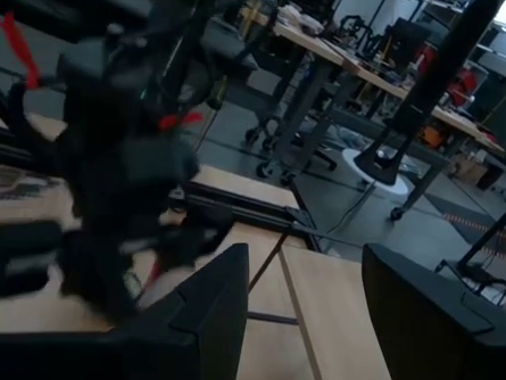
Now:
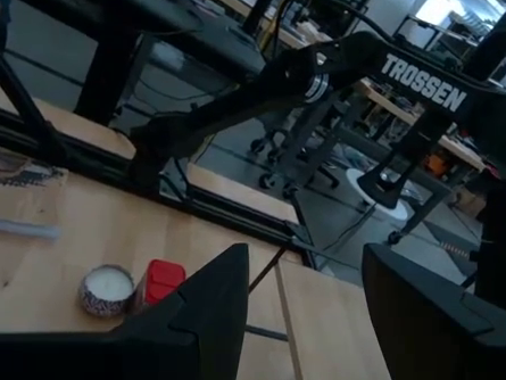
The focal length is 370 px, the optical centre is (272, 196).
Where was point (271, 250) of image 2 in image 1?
[273, 238]
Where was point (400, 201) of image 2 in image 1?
[399, 177]
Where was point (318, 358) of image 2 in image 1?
[330, 339]
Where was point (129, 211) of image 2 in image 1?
hidden
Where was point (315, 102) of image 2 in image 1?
[303, 85]
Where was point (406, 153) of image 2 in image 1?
[401, 128]
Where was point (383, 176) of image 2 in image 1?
[380, 154]
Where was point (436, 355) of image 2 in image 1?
on the gripper
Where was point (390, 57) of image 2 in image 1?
moved
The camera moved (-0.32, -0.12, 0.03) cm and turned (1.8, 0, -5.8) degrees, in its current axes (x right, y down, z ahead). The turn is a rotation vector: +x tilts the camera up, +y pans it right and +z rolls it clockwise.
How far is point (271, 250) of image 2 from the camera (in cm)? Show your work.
Match in image 1: (273, 238)
Lens distortion: small
Without the rotation = (273, 238) rotated by (-1.8, 0, 5.8) degrees = (268, 250)
Shift in x = 268 - 271 = -3 px, too small to triangulate
Depth ~ 76.9 cm
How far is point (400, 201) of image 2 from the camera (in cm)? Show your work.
Match in image 1: (399, 177)
Lens distortion: small
Without the rotation = (399, 177) rotated by (-1.8, 0, 5.8) degrees = (400, 202)
Shift in y = 202 - 201 = 1 px, too small to triangulate
Depth ~ 204.8 cm
